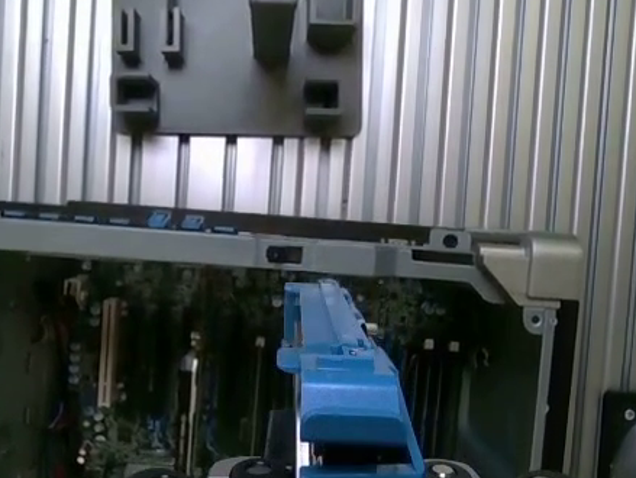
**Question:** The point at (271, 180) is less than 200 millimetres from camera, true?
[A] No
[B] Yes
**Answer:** A

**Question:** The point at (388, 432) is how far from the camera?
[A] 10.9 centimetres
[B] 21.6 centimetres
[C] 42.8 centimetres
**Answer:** A

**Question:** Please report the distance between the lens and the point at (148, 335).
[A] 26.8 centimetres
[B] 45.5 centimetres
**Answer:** B

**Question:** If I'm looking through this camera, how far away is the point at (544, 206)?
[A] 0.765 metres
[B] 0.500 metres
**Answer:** B

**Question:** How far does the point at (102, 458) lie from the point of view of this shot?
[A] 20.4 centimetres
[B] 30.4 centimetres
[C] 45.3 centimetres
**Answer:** C

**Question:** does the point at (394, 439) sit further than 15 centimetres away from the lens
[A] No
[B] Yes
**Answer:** A

